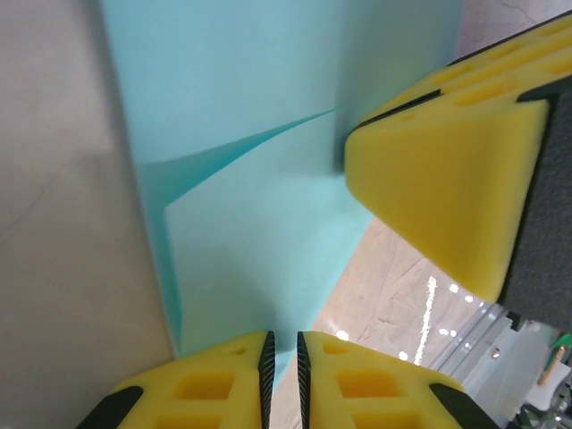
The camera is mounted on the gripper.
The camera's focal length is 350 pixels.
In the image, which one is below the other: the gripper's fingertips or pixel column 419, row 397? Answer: pixel column 419, row 397
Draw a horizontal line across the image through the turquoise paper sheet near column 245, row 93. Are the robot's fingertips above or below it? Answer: below
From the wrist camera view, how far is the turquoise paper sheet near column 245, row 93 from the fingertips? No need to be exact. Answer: 6 cm
